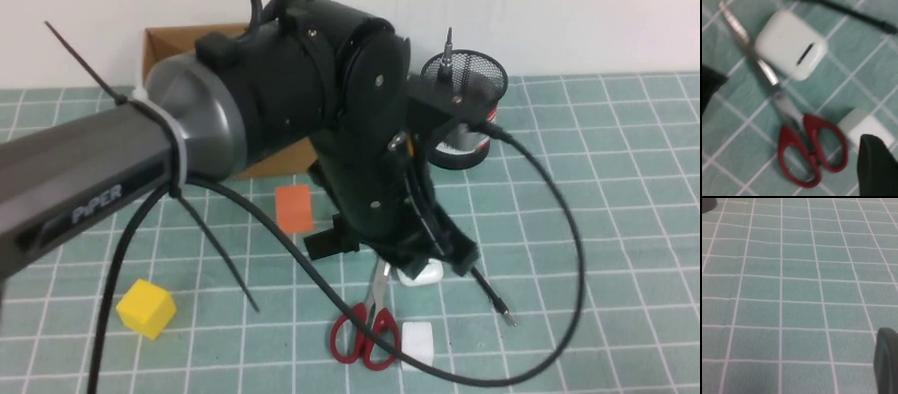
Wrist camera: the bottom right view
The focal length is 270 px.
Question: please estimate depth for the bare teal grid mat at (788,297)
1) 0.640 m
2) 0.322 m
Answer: 2)

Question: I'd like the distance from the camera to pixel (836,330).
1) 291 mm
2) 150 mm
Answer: 1)

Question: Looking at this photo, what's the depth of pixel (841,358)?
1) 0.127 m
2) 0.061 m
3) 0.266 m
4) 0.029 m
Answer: 3)

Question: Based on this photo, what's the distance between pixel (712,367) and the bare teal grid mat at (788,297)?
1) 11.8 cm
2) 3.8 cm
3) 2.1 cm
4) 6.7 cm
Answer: 1)

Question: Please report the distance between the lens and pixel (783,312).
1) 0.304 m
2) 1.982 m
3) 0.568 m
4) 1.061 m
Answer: 1)

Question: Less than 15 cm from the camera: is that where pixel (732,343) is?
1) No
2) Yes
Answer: 1)

